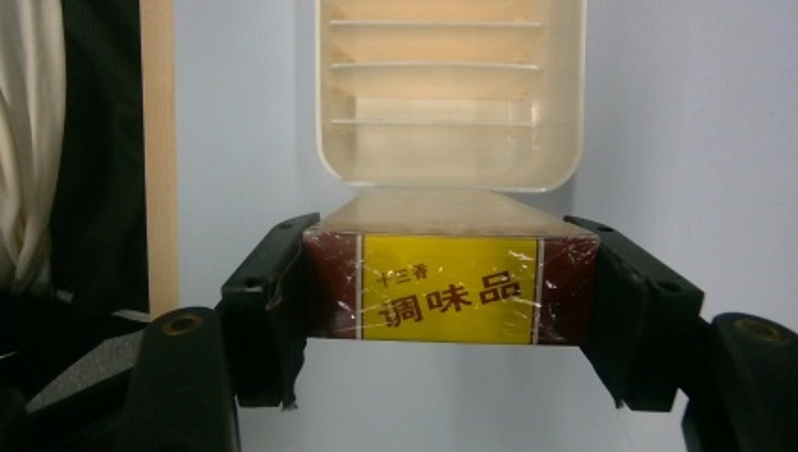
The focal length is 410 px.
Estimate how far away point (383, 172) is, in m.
0.298
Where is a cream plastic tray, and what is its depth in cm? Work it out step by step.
Location: (452, 74)
Edges: (319, 96), (582, 96)
Size in the image = 582 - 319 = 263 px
Actual size ≈ 14.9 cm
Depth = focal length × actual size / size in the image = 410 × 14.9 / 263 = 23.2 cm
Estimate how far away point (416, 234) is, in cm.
8.1
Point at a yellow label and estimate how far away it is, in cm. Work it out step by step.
Location: (450, 287)
Edges: (363, 286), (536, 291)
Size in the image = √((536 - 363)² + (291 - 286)²) = 173 px
Actual size ≈ 3.5 cm
Depth = focal length × actual size / size in the image = 410 × 3.5 / 173 = 8.3 cm
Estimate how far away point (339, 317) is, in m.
0.085
